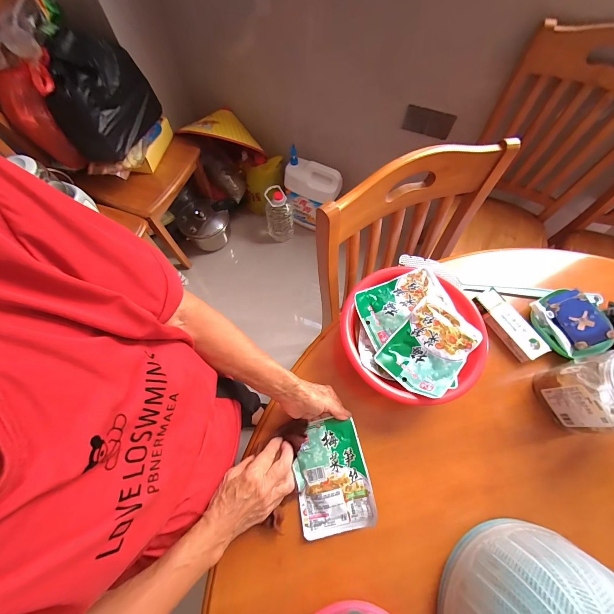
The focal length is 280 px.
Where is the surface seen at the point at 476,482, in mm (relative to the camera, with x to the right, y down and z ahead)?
(264, 273, 435)

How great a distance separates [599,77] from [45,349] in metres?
1.312

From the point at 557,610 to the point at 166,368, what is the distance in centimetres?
47.7

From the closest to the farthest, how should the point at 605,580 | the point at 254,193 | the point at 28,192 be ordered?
the point at 28,192 < the point at 605,580 < the point at 254,193

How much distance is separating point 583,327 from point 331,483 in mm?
524

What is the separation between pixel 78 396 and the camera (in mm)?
194

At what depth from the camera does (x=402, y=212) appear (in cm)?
62.6

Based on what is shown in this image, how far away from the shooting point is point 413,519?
0.415m

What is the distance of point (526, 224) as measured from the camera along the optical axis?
1.055 metres

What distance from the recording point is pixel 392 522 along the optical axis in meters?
0.411

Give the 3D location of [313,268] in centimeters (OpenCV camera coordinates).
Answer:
(3.3, -20.1, 147.9)

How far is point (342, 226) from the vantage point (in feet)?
1.634

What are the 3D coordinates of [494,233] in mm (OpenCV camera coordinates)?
(699, -274, 1043)

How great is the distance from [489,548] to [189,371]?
44.2cm

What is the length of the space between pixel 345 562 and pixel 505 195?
126.8cm

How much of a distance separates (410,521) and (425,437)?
12.0 centimetres

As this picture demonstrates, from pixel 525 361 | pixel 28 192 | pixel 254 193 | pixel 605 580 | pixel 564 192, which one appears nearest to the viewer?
pixel 28 192

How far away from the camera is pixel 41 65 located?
813 mm

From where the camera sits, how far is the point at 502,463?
445 mm

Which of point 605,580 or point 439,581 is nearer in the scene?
point 605,580

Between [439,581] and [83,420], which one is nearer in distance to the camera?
[83,420]

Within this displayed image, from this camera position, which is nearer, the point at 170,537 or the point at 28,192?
the point at 28,192

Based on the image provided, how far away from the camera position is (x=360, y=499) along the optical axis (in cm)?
41.2
